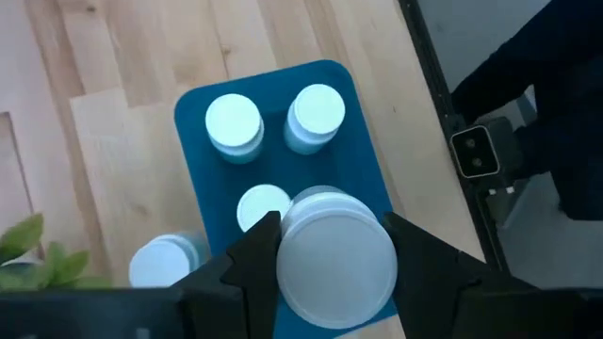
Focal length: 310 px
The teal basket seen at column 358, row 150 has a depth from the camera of 238 millimeters.
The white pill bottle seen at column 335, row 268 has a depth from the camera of 84 millimeters.
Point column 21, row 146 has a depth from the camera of 241 millimeters.
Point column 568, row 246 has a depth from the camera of 956 millimeters.
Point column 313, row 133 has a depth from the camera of 208 millimeters.
